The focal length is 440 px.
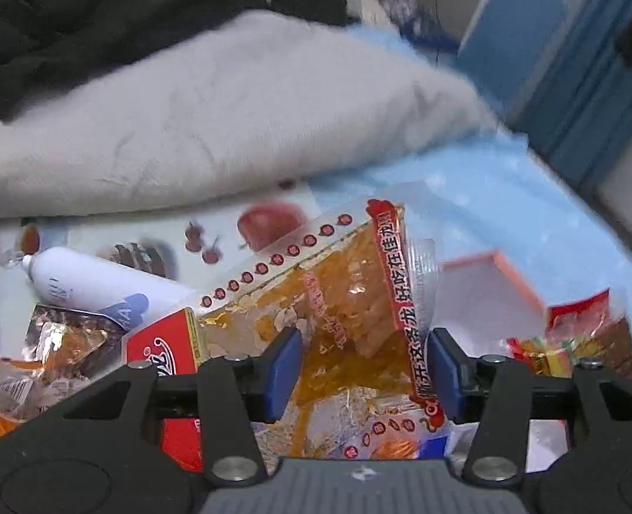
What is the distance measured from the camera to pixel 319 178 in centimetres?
64.0

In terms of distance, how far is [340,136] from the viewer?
1.956 feet

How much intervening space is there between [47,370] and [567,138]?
2.486 m

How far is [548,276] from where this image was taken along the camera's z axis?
2.061 ft

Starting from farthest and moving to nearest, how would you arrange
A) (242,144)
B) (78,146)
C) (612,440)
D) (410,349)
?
1. (242,144)
2. (78,146)
3. (410,349)
4. (612,440)

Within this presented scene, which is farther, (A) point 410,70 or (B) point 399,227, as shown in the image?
(A) point 410,70

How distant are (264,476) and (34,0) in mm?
764

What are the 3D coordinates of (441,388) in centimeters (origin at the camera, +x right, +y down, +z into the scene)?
(3.5, 3.8, 11.8)

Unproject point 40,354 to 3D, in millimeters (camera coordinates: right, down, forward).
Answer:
(-264, 95, 352)

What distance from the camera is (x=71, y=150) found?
1.462 ft

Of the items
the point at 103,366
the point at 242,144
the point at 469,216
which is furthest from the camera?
the point at 469,216

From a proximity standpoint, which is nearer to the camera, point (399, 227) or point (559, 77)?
point (399, 227)

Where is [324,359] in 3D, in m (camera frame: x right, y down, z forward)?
(0.003, 0.035, 0.148)

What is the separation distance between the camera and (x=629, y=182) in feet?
6.196

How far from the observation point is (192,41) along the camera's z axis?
2.106 feet

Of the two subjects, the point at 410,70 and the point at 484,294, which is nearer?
the point at 484,294

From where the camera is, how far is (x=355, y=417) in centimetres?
14.2

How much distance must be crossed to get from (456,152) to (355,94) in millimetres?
279

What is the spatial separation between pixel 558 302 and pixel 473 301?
21.7cm

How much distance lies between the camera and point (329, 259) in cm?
15.8

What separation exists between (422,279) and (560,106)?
2.483 metres

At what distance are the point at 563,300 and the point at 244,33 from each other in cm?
68.9

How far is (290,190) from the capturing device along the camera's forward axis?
0.608 metres
